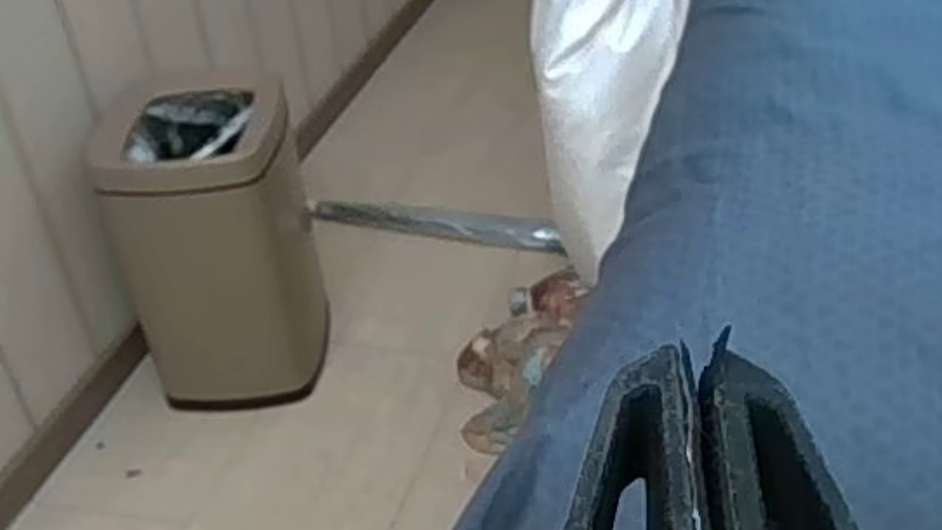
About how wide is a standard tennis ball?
A standard tennis ball is about 6.7 centimeters across.
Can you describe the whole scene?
A lined tan bin stands against a paneled wall on a pale floor. On the right, blue fabric fills much of the view, with shiny whitish material hanging beside it and a brownish, lumpy pile partly hidden below. A long silvery strip lies between the bin and the fabric, and the dark gripper fingers show at the bottom.
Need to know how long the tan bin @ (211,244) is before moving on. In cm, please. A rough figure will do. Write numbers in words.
Thirty-one centimetres
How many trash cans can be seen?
Just one.
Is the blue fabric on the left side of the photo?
No, the blue fabric is on the right side.
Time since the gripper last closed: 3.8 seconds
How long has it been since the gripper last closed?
It has been 3.8 seconds since the gripper last closed.
